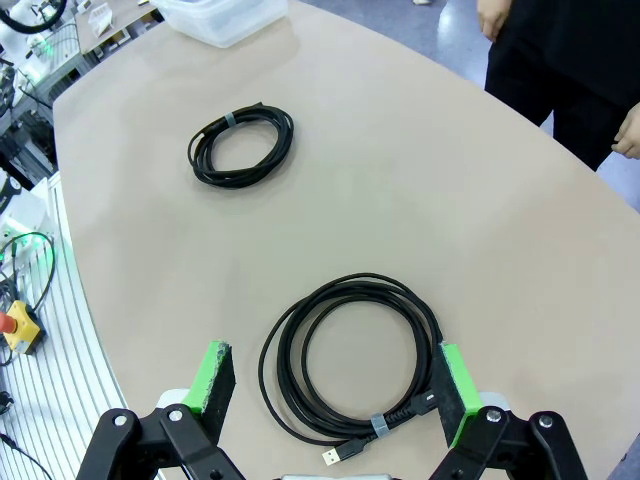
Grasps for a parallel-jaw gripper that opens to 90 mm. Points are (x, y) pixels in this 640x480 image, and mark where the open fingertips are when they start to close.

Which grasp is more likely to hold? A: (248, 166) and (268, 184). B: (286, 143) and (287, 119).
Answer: A

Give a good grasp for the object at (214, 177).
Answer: [[189, 177], [219, 160]]

